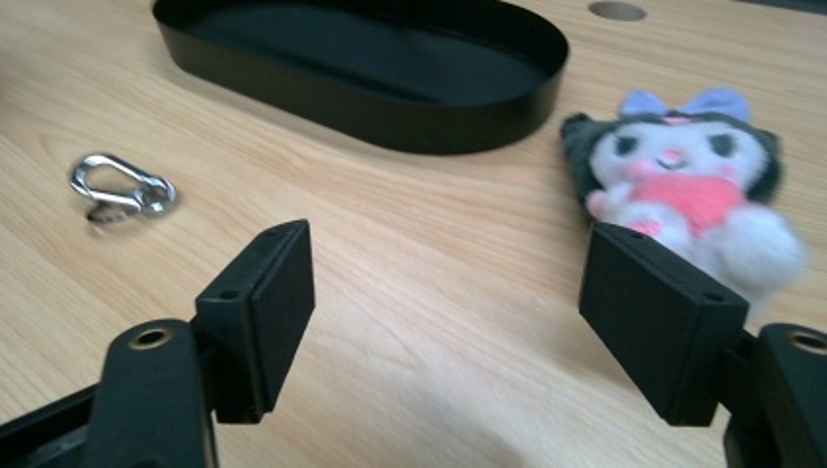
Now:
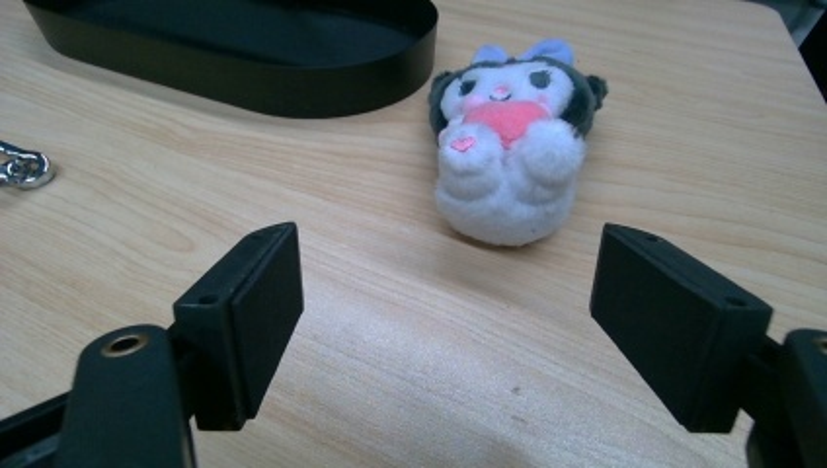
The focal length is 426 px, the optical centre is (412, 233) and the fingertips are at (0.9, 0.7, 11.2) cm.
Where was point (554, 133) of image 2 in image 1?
[767, 228]
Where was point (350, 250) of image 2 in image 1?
[479, 321]
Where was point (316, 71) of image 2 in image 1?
[442, 108]
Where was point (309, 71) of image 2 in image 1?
[434, 107]
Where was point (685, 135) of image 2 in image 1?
out of view
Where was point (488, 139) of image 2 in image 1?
[676, 225]
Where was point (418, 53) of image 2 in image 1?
[547, 92]
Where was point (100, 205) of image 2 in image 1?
[219, 240]
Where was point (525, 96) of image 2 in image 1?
[706, 166]
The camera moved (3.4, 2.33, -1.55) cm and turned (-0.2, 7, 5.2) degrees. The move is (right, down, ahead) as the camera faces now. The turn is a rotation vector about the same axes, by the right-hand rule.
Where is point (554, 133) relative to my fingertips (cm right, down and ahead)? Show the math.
Same point in image 1: (767, 228)
Lens distortion: small
Without the rotation = (767, 228) rotated by (0.2, -7, -5.2) degrees = (685, 200)
Parallax in x = 685 - 554 = 131 px
Pixels from centre = 685 - 412 = 273 px
Depth = (focal length * move right - pixels from centre * move ahead) / parallax = (426 * 3.4 - 273 * (-1.55)) / 131 = (1448.4 - (-423.15)) / 131 = 1871.55 / 131 = 14.3 cm
Right of the camera = (x - centre x) * depth / focal length = (554 - 412) * 14.3 / 426 = 4.8 cm
Down from the camera = (y - centre y) * depth / focal length = (133 - 233) * 14.3 / 426 = -3.4 cm
Offset = (right, down, depth) - fingertips = (4.8, -3.4, 14.3) - (0.9, 0.7, 11.2) = (3.9, -4.1, 3.1) cm
If I closed now, would that point be between the fingertips? no
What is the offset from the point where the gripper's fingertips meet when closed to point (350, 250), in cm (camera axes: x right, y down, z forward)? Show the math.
Same point in image 1: (479, 321)
Lens distortion: small
Without the rotation = (479, 321) rotated by (0.2, -7, -5.2) degrees = (434, 314)
Parallax in x = 434 - 350 = 84 px
Pixels from centre = 434 - 412 = 22 px
Depth = (focal length * move right - pixels from centre * move ahead) / parallax = (426 * 3.4 - 22 * (-1.55)) / 84 = (1448.4 - (-34.1)) / 84 = 1482.5 / 84 = 17.6 cm
Right of the camera = (x - centre x) * depth / focal length = (350 - 412) * 17.6 / 426 = -2.6 cm
Down from the camera = (y - centre y) * depth / focal length = (250 - 233) * 17.6 / 426 = 0.7 cm
Offset = (right, down, depth) - fingertips = (-2.6, 0.7, 17.6) - (0.9, 0.7, 11.2) = (-3.5, 0.0, 6.4) cm
If I closed now, would that point be between the fingertips? no
